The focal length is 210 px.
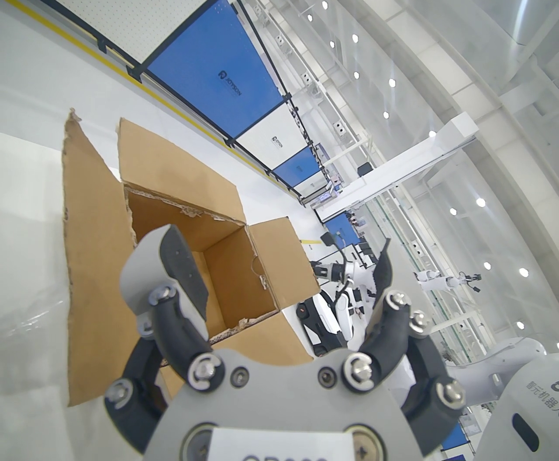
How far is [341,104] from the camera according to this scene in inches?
250.85

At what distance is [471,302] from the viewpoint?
5.752 m

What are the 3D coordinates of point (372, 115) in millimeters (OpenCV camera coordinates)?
(2564, -3393, 6087)

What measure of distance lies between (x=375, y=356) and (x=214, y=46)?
2.607 m

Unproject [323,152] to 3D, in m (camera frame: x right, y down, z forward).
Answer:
(1.124, -2.318, 6.176)

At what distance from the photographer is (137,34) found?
1.536 metres

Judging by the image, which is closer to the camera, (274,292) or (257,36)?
(274,292)

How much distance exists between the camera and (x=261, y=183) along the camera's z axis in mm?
3658

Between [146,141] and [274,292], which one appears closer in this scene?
[146,141]

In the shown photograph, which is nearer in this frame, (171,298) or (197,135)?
(171,298)

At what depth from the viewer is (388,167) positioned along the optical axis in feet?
17.699

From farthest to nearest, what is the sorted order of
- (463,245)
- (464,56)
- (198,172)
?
(463,245)
(464,56)
(198,172)

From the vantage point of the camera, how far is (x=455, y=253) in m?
5.905

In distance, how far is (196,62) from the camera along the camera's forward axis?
1.922 metres

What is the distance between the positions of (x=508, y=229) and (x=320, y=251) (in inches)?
177.13

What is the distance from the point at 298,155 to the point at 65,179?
4208mm

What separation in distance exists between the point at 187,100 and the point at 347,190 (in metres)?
4.714

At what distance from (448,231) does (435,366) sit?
298.68 inches

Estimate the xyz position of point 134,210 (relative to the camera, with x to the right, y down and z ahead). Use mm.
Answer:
(-237, -31, 319)

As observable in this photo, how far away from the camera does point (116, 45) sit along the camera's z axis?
1.538 metres

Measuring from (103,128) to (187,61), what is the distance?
1176mm

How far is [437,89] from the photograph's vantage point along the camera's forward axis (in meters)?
4.448

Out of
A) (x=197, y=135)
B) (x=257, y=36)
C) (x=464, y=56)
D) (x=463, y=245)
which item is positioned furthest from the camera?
(x=463, y=245)
